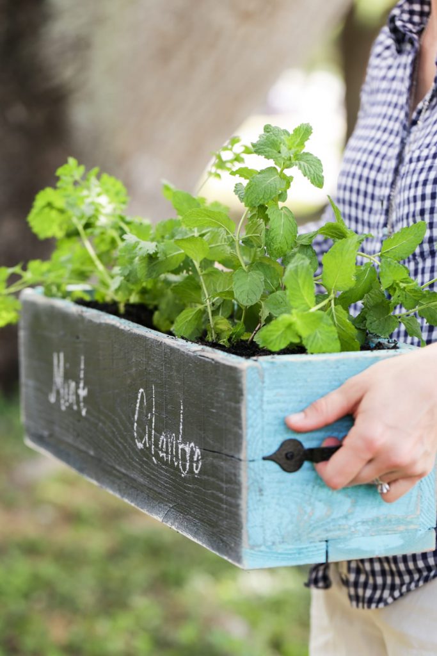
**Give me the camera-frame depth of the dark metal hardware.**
Around 1.23 m.

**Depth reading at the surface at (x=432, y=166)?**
That's 1.49 m.

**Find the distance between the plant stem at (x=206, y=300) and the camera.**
It's about 1.39 m away.

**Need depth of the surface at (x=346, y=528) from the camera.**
1.27 m.

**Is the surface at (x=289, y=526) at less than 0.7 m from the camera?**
no

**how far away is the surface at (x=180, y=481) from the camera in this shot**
About 1.35 m.

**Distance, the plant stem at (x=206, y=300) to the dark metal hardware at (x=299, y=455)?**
Roughly 0.24 m in a straight line.

